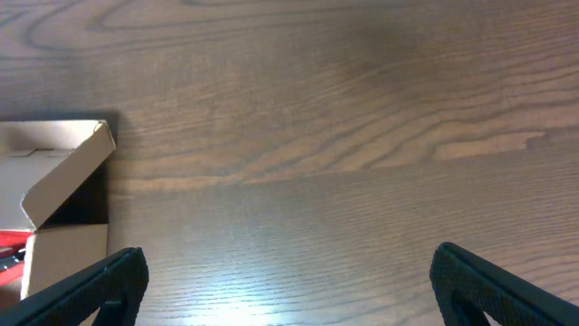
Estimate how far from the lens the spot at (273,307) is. It's about 33.4 centimetres away.
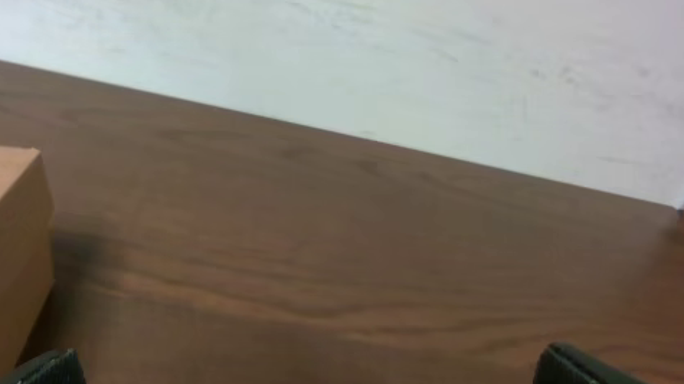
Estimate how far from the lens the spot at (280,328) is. It's about 30.9 centimetres away.
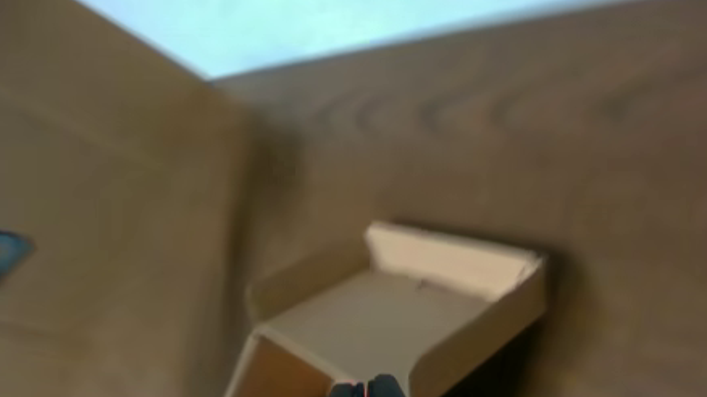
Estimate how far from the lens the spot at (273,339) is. It's about 42.7 centimetres away.
